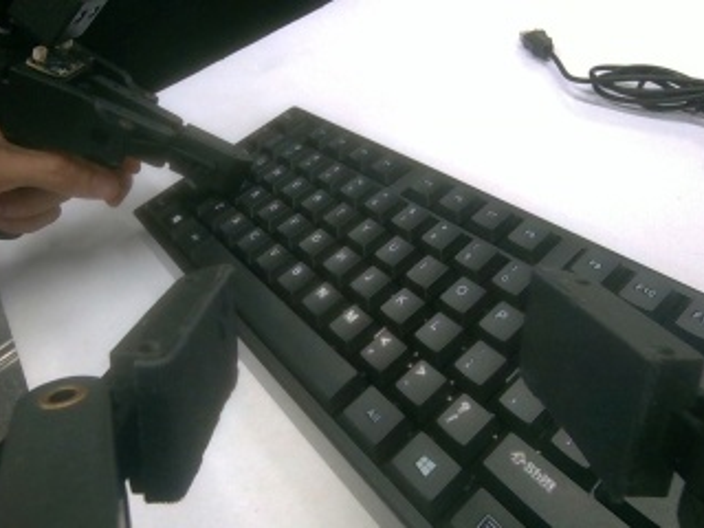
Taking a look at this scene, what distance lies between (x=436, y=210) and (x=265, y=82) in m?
0.245

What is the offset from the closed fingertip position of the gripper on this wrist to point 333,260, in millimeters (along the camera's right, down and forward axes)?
(-13, -8, 100)

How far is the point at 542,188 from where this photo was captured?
0.822 ft

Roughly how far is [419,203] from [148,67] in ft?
1.309

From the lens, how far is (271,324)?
0.199 meters

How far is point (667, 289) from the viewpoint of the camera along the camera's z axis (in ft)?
0.556

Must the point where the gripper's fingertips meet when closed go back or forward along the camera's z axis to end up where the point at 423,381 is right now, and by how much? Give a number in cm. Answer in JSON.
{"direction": "forward", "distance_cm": 5.3}

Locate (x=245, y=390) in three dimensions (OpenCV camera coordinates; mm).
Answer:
(-45, 54, 201)

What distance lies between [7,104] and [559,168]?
0.883ft

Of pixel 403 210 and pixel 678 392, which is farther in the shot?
pixel 403 210

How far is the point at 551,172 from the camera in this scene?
257 millimetres

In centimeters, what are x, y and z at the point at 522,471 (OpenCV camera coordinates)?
(5.0, 6.1, 14.1)

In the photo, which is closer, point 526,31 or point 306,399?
point 306,399

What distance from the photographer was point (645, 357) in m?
0.068

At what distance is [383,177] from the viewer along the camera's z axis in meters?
0.247

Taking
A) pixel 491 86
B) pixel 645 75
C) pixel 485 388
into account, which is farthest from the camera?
pixel 491 86

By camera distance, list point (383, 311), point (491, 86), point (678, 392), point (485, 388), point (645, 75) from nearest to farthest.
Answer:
point (678, 392) → point (485, 388) → point (383, 311) → point (645, 75) → point (491, 86)

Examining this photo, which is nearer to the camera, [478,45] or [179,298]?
[179,298]

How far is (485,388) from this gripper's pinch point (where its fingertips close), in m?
0.070

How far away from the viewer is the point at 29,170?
0.227m

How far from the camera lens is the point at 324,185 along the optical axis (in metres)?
0.253

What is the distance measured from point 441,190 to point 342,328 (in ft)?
0.286

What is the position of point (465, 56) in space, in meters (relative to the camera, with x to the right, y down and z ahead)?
(0.086, -0.158, 0.364)

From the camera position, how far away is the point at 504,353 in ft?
0.555

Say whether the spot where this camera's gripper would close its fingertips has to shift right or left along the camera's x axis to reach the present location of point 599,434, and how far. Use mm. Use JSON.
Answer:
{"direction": "right", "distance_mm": 35}

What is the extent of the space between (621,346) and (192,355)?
0.215ft
